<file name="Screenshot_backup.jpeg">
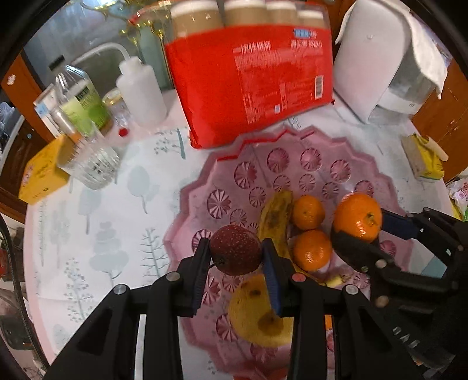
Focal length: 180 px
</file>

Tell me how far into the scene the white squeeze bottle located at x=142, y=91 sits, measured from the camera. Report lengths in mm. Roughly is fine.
210 mm or so.
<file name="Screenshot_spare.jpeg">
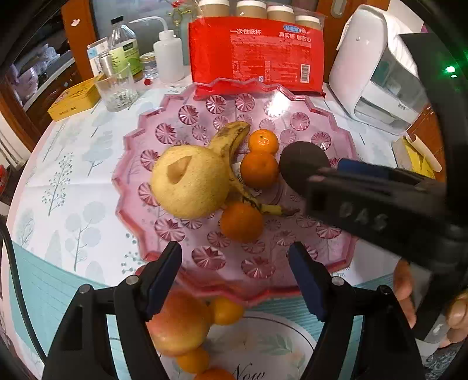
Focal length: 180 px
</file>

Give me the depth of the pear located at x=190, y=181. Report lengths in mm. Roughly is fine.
The camera is 133 mm from the pear located at x=190, y=181.
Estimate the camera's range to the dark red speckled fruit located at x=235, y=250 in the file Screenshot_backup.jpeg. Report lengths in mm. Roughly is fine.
102 mm, roughly.
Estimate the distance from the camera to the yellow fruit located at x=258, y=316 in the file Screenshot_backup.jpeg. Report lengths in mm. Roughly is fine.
It's 111 mm away.
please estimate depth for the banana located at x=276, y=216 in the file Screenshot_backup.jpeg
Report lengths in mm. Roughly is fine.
Maybe 180 mm.
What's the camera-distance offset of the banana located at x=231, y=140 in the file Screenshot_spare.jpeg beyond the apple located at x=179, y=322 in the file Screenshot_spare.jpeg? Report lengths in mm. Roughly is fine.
108 mm more distance.
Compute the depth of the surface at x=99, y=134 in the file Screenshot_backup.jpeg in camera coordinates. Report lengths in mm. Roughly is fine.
It's about 191 mm away.
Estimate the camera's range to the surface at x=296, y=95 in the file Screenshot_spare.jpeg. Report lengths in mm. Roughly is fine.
Approximately 221 mm.
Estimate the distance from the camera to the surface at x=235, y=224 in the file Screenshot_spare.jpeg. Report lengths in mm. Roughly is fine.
153 mm.
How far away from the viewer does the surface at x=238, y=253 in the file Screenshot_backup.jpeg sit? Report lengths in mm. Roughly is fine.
Estimated at 102 mm.
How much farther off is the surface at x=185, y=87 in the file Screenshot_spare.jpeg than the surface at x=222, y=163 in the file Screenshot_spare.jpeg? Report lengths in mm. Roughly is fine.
174 mm.
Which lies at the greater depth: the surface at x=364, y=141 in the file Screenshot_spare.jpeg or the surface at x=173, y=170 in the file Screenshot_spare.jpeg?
It's the surface at x=364, y=141 in the file Screenshot_spare.jpeg.
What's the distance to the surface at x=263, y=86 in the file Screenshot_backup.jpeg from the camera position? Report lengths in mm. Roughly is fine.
Around 195 mm.
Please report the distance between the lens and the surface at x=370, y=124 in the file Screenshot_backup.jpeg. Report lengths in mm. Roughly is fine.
It's about 289 mm away.
